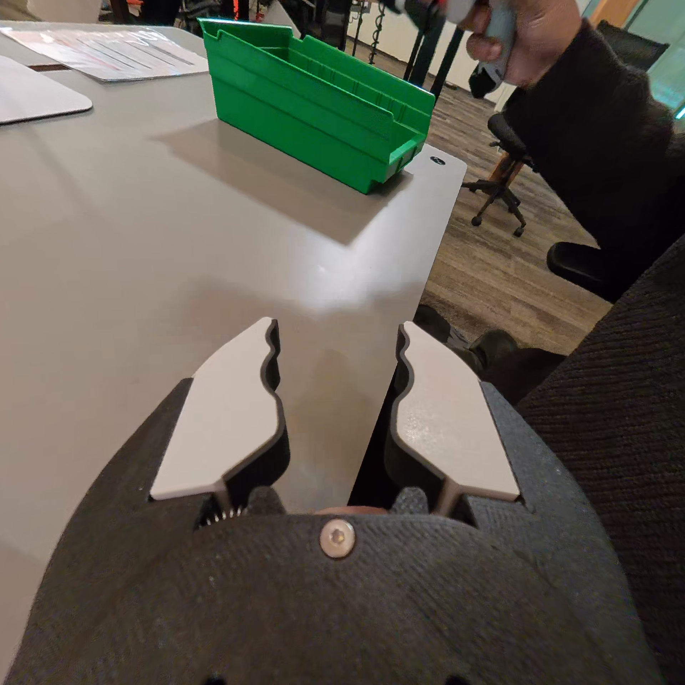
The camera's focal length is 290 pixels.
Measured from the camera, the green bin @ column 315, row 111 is 14.5in away.
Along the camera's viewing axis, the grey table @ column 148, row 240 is 10.1in out.
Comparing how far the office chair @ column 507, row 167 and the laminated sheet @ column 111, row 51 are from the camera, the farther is the office chair.
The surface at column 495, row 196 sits 87.4in from the camera.
